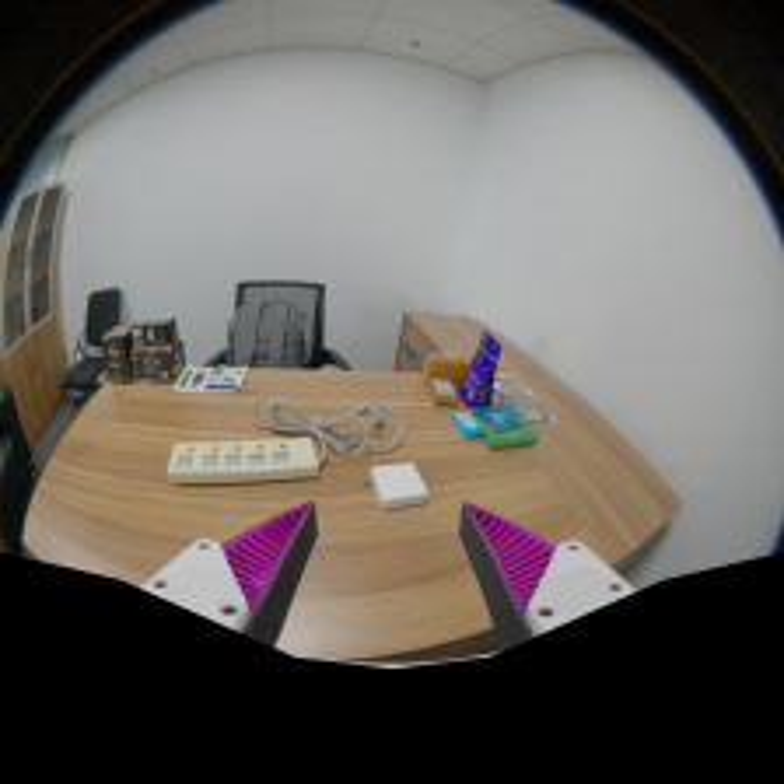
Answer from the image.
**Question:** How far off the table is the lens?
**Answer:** ~387mm

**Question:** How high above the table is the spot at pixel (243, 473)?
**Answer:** ~28mm

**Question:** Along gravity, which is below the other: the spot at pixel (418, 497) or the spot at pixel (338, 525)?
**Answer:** the spot at pixel (338, 525)

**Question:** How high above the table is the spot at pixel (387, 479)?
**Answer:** ~26mm

